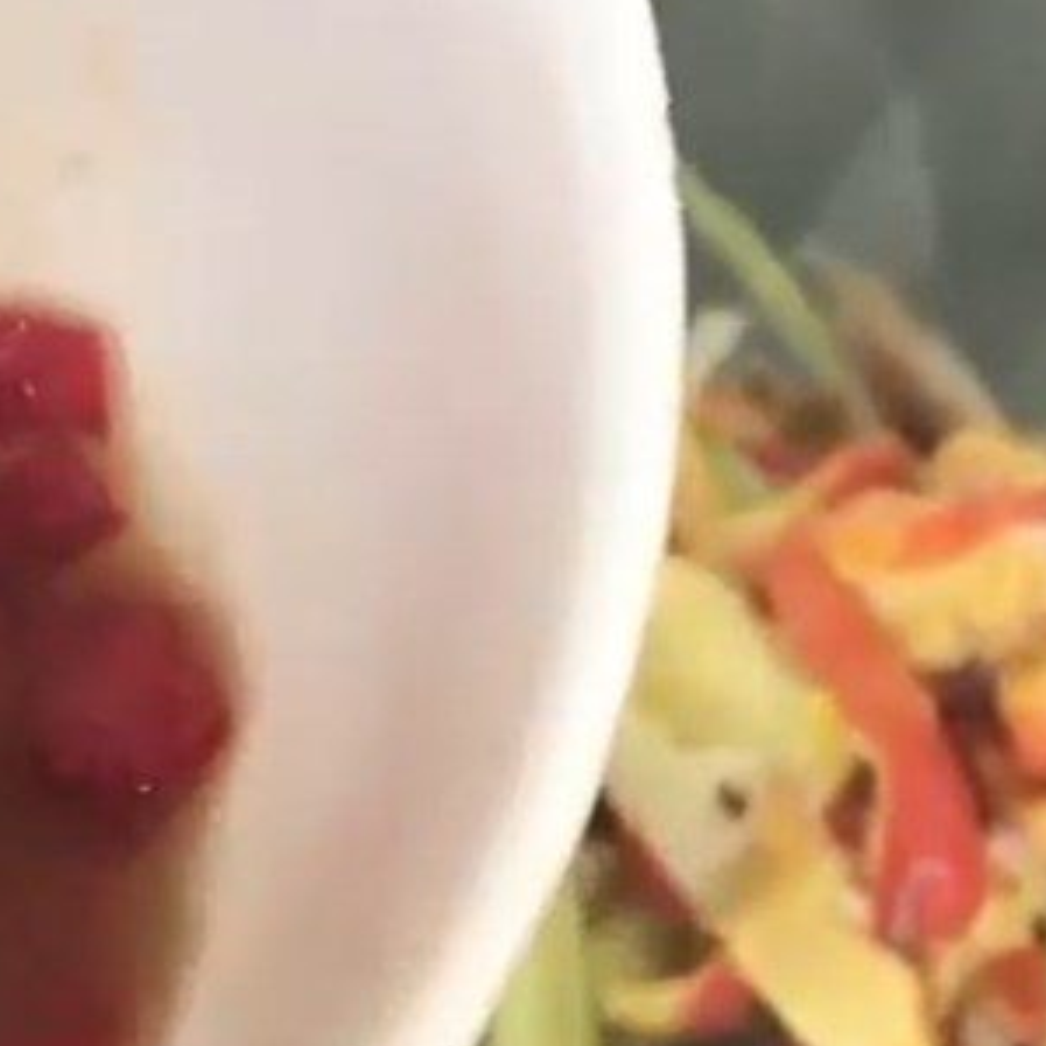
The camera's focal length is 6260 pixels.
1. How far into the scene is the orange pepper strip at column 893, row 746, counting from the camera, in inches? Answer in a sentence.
Relative to the camera, the orange pepper strip at column 893, row 746 sits at a depth of 16.8 inches.
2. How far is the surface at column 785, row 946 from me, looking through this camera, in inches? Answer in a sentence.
The distance from the camera to the surface at column 785, row 946 comes out to 16.5 inches.
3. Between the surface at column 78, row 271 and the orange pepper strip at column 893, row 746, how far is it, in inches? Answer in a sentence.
Measured in 3D, the distance from the orange pepper strip at column 893, row 746 to the surface at column 78, row 271 is 3.2 inches.
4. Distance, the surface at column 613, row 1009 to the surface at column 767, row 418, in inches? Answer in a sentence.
The distance of the surface at column 613, row 1009 from the surface at column 767, row 418 is about 2.4 inches.
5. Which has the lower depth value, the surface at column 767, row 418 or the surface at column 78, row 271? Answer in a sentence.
Of the surface at column 767, row 418 and the surface at column 78, row 271, the shallower in depth is the surface at column 78, row 271.
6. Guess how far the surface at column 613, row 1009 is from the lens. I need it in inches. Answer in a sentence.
The surface at column 613, row 1009 lies at roughly 16.8 inches from the camera.
